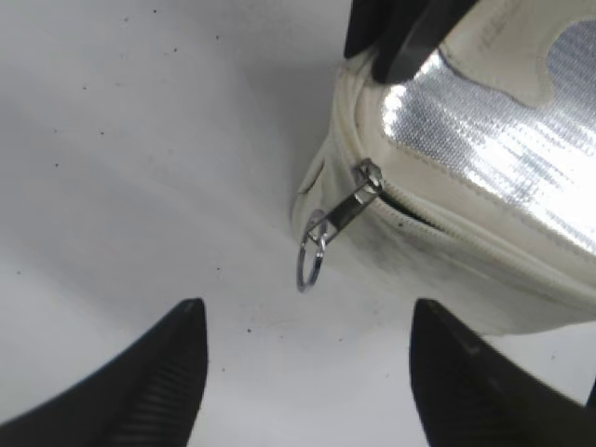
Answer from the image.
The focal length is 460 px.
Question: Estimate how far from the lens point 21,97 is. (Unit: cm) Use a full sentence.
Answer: Point 21,97 appears at a camera distance of 27.1 cm.

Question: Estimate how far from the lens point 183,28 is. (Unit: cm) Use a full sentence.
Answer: Point 183,28 appears at a camera distance of 30.0 cm.

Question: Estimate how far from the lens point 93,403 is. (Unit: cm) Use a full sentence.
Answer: Point 93,403 appears at a camera distance of 7.3 cm.

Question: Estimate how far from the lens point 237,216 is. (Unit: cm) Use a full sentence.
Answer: Point 237,216 appears at a camera distance of 27.4 cm.

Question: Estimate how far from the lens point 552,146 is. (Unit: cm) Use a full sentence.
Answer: Point 552,146 appears at a camera distance of 16.3 cm.

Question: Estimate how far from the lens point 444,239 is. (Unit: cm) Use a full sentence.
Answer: Point 444,239 appears at a camera distance of 14.4 cm.

